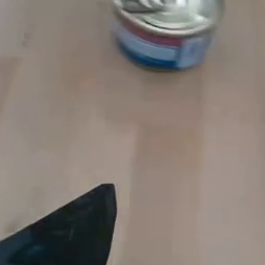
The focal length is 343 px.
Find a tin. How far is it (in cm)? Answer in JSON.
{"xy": [164, 13], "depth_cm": 24.7}
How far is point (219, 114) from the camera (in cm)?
26.2
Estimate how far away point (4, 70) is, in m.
0.25
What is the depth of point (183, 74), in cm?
27.5
